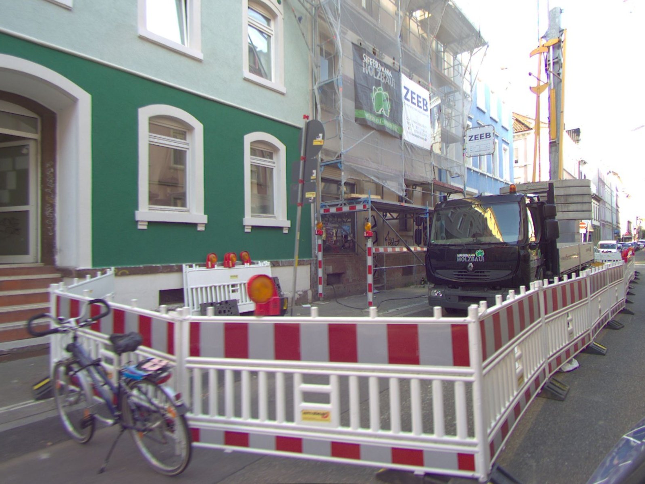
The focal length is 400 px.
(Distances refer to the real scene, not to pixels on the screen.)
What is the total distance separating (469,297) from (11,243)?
9.20 m

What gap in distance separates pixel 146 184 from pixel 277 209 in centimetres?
335

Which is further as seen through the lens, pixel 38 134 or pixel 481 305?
pixel 481 305

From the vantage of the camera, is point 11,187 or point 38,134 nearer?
point 38,134

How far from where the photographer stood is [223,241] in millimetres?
8265

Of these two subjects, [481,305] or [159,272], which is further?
[481,305]

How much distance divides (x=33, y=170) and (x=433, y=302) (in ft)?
26.3

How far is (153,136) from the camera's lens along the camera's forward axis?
287 inches

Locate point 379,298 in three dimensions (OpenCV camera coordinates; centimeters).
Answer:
(152, 146, 1082)

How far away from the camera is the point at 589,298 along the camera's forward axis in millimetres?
5680

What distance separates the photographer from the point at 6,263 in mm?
6188

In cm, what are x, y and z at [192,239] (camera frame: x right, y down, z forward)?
(-252, -5, 771)

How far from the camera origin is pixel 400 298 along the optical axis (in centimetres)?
1094

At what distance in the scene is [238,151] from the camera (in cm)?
861

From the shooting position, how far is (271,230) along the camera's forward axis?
929 centimetres

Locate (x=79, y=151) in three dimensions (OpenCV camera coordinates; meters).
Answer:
(-3.80, -1.37, 6.17)

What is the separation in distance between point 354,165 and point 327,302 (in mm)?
3378

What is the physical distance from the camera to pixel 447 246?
844cm

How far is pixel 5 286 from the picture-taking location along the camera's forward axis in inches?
235

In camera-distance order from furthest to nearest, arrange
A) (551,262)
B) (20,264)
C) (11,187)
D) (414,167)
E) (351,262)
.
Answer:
(414,167) > (351,262) > (551,262) > (11,187) > (20,264)

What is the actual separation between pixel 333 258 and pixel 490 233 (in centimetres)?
413

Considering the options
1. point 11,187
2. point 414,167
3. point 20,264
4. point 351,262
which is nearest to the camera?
point 20,264

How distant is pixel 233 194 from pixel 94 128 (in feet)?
9.36
